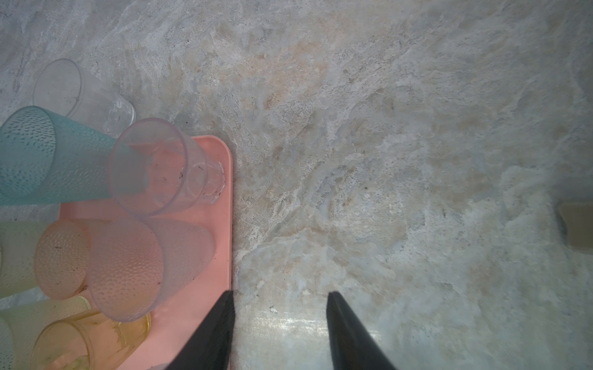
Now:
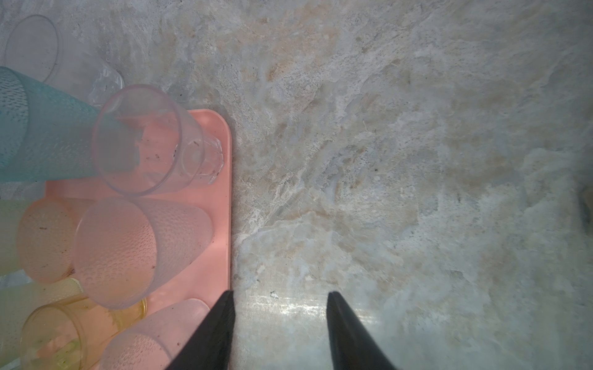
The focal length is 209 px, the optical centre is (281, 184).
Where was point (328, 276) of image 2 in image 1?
[324, 290]
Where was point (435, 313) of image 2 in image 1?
[428, 326]
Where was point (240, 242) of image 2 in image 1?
[240, 258]
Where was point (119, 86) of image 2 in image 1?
[131, 116]
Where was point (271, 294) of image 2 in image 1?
[271, 309]
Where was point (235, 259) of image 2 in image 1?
[235, 275]
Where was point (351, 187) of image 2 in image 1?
[343, 204]
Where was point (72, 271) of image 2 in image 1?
[84, 287]
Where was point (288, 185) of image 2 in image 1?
[285, 203]
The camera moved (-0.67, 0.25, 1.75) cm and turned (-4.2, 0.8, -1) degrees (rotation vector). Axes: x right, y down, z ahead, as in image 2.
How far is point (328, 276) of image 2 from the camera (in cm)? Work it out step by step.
Match in image 1: (324, 290)
Lens distortion: small, but non-square pixels can throw off triangulation
Depth by eye ≈ 22.0 cm
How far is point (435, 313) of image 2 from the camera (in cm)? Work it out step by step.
Match in image 1: (428, 326)
Lens distortion: small, but non-square pixels can throw off triangulation
Depth by eye ≈ 19.9 cm
